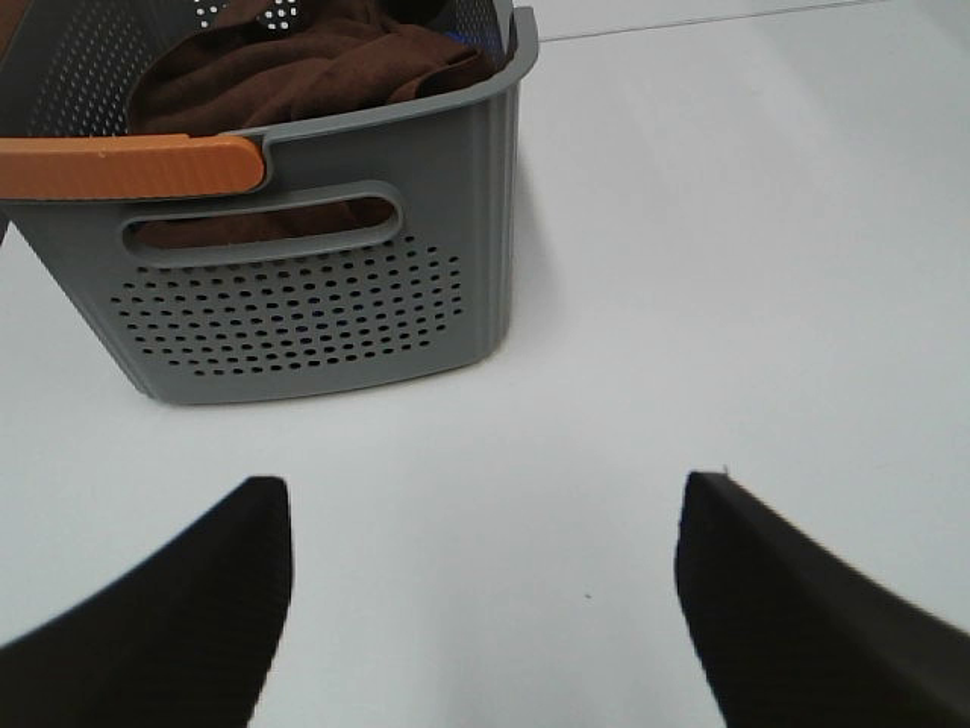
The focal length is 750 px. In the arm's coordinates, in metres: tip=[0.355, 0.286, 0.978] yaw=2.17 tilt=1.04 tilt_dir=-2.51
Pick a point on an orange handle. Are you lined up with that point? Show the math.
Orange handle: pixel (129, 163)
Where the gripper would land if it went straight down: below the image
Error right in the image: about -0.136 m
Error up in the image: about 0.182 m
Image right, in the arm's axes = (cos(yaw), sin(yaw)) = (cos(2.17), sin(2.17)) = (-0.564, 0.826)
Image up, in the arm's axes = (-sin(yaw), cos(yaw)) = (-0.826, -0.564)
Move = error right * image right + error up * image up = -0.136 * (-0.564, 0.826) + 0.182 * (-0.826, -0.564) = (-0.074, -0.215) m
Target = tip + move = (0.355, 0.286) + (-0.074, -0.215) = (0.281, 0.071) m
Distance to move = sqrt((-0.074)^2 + (-0.215)^2) = 0.227 m
Lined up (within 0.02 m)? 0.227 >= 0.02, so no
